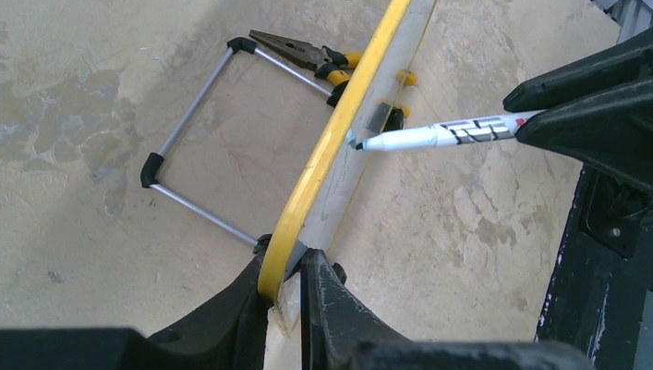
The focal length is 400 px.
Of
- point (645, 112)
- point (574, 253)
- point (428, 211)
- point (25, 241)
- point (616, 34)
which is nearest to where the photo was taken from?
point (645, 112)

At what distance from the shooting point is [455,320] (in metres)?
0.348

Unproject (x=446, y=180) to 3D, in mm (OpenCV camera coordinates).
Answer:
(115, -4, 386)

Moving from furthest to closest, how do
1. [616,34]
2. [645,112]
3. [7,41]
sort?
[616,34] > [7,41] > [645,112]

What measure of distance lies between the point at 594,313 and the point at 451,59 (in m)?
0.296

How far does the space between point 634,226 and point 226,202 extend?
1.458 ft

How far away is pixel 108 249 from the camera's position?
0.267m

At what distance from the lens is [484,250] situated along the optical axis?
379mm

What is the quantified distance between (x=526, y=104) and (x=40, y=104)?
1.016 ft

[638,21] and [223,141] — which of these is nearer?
[223,141]

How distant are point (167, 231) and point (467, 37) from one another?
377mm

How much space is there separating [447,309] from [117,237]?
27.4 cm

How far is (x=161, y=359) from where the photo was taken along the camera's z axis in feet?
0.128

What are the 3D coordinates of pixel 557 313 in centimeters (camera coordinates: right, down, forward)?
(22.4, 12.4, 38.7)

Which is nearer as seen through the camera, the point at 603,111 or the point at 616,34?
the point at 603,111

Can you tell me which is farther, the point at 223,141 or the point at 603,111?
the point at 223,141

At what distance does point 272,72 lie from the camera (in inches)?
13.83

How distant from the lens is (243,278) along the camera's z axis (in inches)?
4.48

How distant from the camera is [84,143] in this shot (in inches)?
11.03

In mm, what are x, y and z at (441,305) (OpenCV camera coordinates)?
(100, 105, 347)

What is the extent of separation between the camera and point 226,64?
33.8 cm

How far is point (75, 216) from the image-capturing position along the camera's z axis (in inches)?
10.44

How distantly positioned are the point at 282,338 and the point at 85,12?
11.65 inches
